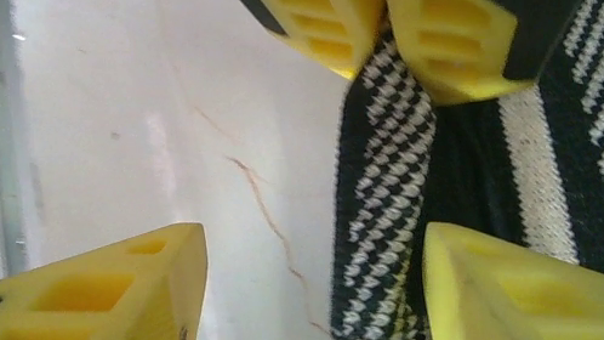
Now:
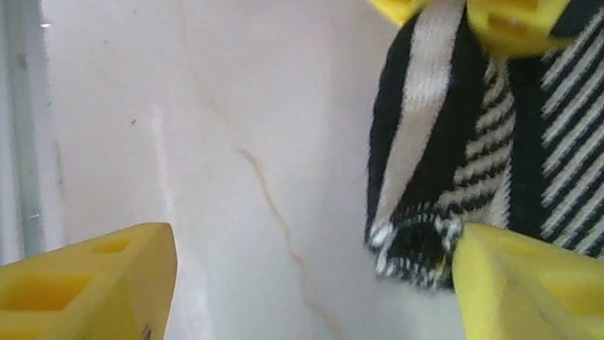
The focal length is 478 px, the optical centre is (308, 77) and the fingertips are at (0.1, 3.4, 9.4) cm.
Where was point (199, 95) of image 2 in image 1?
[184, 101]
